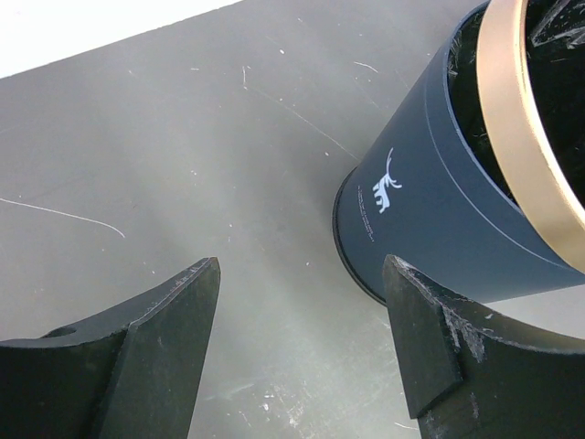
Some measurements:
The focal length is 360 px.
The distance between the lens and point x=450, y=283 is 30cm.
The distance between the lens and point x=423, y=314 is 10cm.
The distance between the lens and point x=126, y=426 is 8cm.
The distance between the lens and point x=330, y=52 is 57cm.
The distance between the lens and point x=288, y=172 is 48cm.
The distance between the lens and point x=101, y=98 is 48cm.
